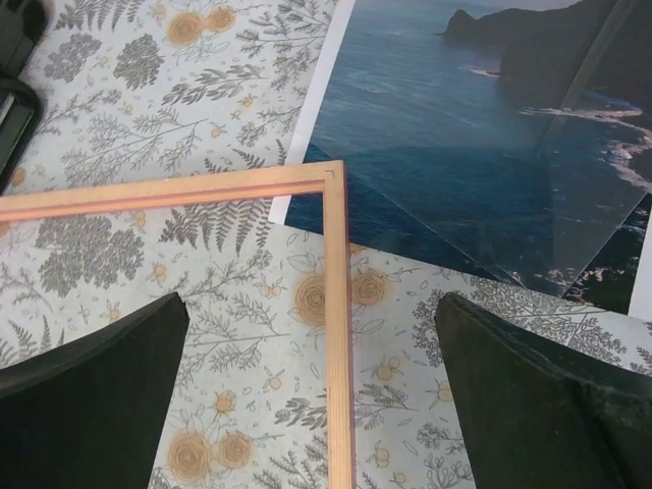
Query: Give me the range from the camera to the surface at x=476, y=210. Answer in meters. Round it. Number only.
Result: 0.35
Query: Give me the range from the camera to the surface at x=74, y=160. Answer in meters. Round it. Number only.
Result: 0.45
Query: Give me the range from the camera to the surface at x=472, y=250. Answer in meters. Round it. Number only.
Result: 0.34
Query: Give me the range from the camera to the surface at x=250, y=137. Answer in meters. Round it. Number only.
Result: 0.41
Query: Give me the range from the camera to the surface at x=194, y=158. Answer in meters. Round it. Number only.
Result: 0.42
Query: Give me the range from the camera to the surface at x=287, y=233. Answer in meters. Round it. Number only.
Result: 0.38
